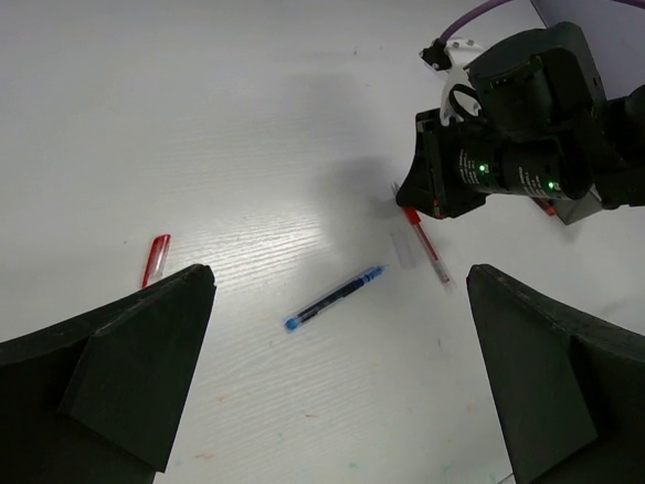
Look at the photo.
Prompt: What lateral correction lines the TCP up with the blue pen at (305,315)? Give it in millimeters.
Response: About 39 millimeters to the left.

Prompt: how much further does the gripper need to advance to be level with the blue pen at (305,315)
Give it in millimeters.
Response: 98 millimeters.

